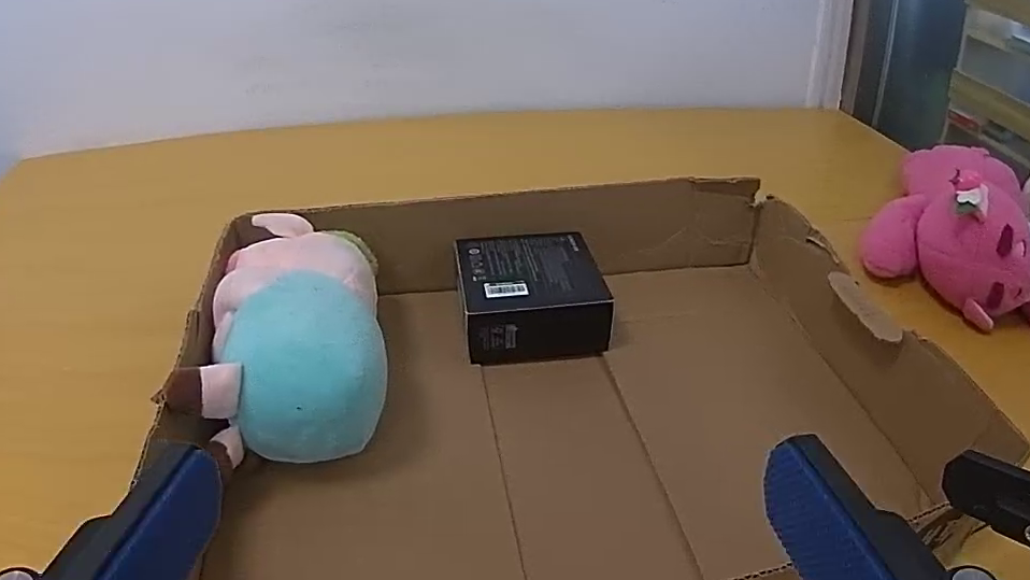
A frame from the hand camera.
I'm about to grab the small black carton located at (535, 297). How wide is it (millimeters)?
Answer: 100 millimeters.
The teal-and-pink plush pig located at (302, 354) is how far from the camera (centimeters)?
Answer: 32 centimeters.
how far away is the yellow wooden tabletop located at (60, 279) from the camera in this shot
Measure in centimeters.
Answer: 54 centimeters.
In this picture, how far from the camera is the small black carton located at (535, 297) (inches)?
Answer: 17 inches.
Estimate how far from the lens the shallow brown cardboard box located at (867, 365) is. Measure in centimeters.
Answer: 40 centimeters.
